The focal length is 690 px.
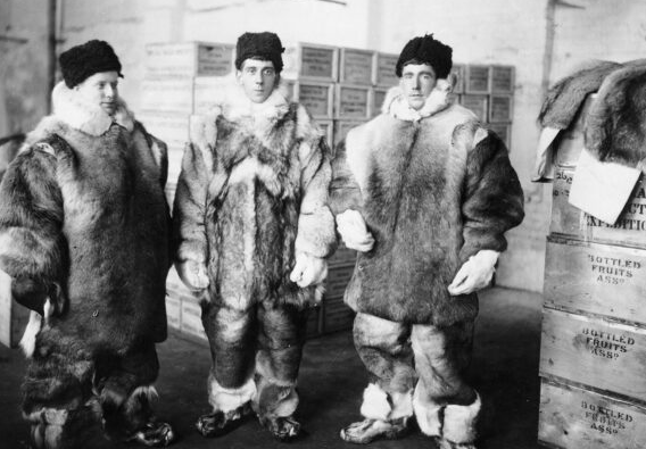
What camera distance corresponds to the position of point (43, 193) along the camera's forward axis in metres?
2.54

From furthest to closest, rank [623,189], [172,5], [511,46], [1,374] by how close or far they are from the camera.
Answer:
[172,5], [511,46], [1,374], [623,189]

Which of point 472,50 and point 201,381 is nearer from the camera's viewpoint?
point 201,381

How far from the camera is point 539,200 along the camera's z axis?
607cm

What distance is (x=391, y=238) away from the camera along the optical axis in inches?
117

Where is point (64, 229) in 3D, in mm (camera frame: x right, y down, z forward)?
(-988, 18, 2599)

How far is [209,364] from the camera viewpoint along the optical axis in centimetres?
416

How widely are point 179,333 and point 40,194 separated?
238 centimetres

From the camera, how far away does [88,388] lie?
2760 millimetres

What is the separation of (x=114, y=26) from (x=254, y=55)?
22.0 feet

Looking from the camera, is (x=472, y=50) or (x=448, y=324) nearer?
(x=448, y=324)

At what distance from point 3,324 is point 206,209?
2019mm

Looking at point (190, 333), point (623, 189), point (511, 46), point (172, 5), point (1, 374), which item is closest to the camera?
point (623, 189)

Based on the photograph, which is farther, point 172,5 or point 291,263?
point 172,5

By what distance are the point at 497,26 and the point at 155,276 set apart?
4.35 m

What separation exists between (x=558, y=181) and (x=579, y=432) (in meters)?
1.10

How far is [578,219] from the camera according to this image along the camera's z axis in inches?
120

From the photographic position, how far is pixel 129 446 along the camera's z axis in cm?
301

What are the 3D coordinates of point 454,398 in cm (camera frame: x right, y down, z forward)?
(56, 75, 302)

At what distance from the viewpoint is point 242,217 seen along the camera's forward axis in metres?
3.00

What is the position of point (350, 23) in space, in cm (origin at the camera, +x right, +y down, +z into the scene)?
(28, -204, 700)

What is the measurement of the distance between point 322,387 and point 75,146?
2.01 m

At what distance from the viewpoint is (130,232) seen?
272 cm
